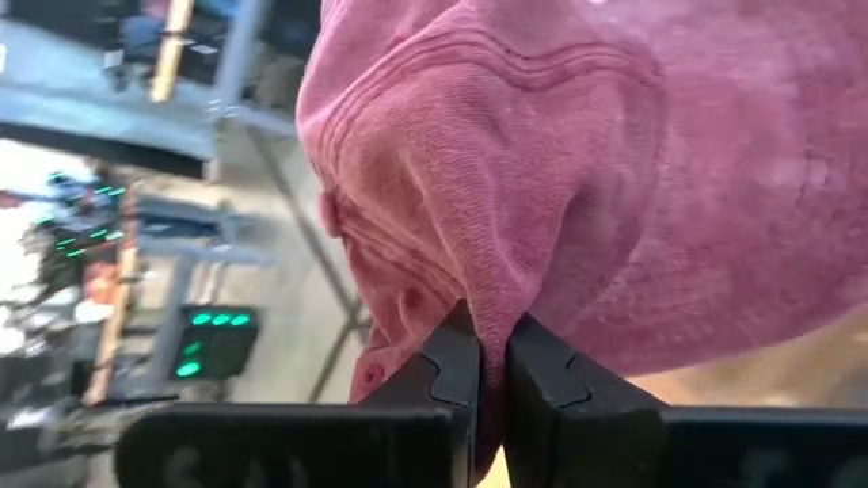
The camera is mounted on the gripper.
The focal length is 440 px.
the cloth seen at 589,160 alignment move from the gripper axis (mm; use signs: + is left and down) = -26, -39
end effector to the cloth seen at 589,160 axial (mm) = 8
